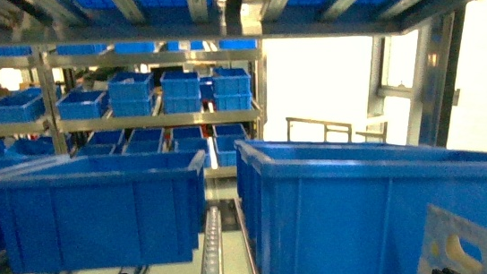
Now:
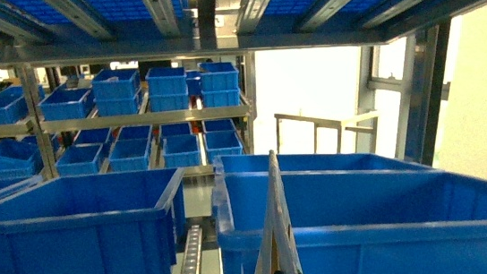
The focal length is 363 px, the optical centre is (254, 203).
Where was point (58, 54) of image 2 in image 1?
[93, 36]
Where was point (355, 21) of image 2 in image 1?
[374, 11]
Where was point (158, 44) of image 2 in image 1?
[186, 30]
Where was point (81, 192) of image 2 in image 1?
[107, 171]
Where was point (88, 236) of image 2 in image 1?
[125, 193]
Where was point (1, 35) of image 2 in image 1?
[41, 17]
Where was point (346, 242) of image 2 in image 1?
[378, 173]
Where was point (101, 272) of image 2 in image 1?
[135, 228]
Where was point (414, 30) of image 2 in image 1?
[430, 19]
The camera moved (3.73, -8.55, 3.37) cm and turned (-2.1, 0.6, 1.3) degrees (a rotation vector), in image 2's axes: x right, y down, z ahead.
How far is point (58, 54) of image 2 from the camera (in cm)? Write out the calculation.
In image 1: (93, 36)
Lens distortion: small
Without the rotation = (93, 36) rotated by (2.1, -0.6, -1.3) degrees = (82, 23)
Disparity in y = 23 − 54 = -31 px
Pixels from centre = 23 − 203 = -180 px
Depth = (focal length × move down − pixels from centre × move ahead) ÷ disparity = (363 × (-8.55) − (-180) × 3.37) ÷ (-31) = (-3103.65 − (-606.6)) ÷ (-31) = -2497.05 ÷ (-31) = 80.6 cm
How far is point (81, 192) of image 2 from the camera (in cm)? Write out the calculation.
In image 1: (107, 171)
Lens distortion: small
Without the rotation = (107, 171) rotated by (2.1, -0.6, -1.3) degrees = (101, 161)
Disparity in y = 161 − 192 = -31 px
Pixels from centre = 161 − 203 = -42 px
Depth = (focal length × move down − pixels from centre × move ahead) ÷ disparity = (363 × (-8.55) − (-42) × 3.37) ÷ (-31) = (-3103.65 − (-141.54)) ÷ (-31) = -2962.11 ÷ (-31) = 95.6 cm
